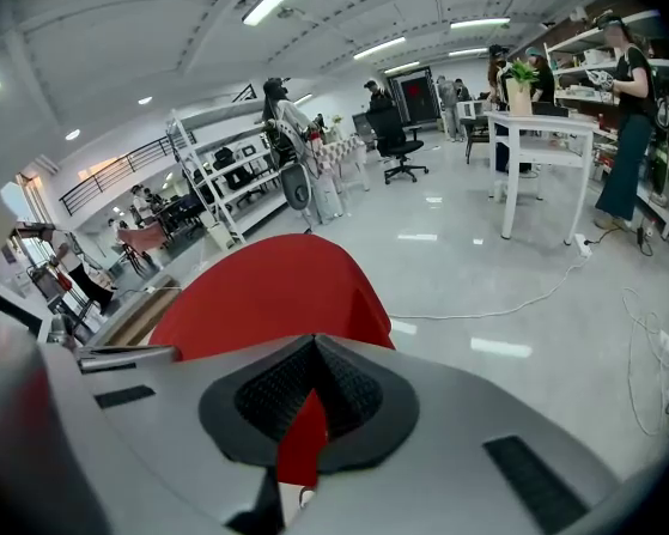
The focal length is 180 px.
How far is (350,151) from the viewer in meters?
1.825

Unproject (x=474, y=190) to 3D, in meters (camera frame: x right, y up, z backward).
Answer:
(1.450, 0.746, -1.523)

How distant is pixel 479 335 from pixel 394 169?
2.352 m

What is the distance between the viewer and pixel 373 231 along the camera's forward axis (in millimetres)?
1551

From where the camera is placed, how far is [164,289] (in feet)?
5.355

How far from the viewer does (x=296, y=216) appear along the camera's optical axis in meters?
2.374

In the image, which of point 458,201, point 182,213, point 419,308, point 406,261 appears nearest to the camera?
point 419,308

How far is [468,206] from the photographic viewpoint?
4.527 ft

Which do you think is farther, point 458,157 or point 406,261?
point 458,157

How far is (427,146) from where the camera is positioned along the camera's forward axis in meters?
3.348

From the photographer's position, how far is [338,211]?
1.934m

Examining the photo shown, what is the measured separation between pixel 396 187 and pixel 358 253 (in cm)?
130.6

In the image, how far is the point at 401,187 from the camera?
207.4cm

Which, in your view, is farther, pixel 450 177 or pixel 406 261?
pixel 450 177

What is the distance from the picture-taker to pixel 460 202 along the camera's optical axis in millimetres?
1456

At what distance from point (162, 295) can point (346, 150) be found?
2.741 metres

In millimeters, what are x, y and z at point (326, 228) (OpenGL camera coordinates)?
(-85, 414, -1861)

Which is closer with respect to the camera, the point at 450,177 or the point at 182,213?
the point at 450,177

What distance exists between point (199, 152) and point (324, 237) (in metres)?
2.005

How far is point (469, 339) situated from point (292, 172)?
1.708 metres

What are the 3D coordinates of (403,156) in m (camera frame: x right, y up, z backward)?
(0.960, 1.470, -2.108)

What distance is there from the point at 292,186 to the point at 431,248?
4.125ft

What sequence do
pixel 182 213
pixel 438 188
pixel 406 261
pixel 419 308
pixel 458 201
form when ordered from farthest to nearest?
pixel 182 213 → pixel 438 188 → pixel 458 201 → pixel 406 261 → pixel 419 308
